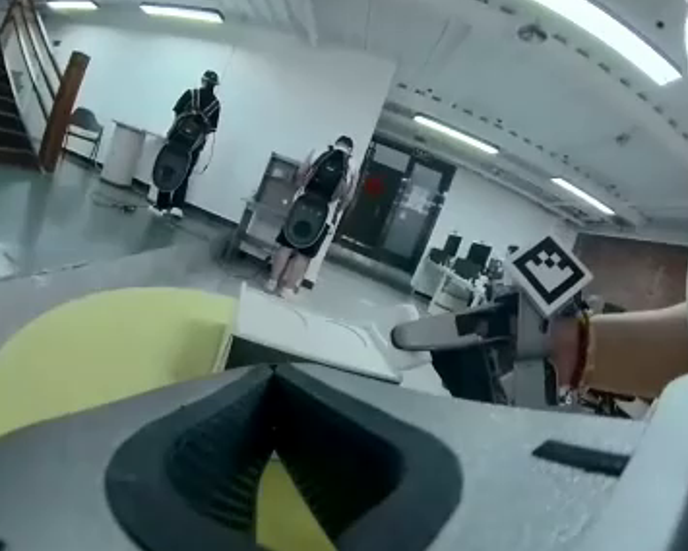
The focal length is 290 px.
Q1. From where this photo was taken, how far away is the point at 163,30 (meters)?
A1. 2.6 meters from the camera.

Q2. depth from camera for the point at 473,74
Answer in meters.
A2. 2.8 meters.

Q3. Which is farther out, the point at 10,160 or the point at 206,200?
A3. The point at 206,200, by depth.

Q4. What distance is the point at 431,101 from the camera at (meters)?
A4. It's roughly 3.7 meters from the lens.

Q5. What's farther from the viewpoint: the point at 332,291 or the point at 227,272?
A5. The farther one is the point at 332,291.

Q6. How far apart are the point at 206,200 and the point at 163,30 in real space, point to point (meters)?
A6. I'd say 2.6 meters.

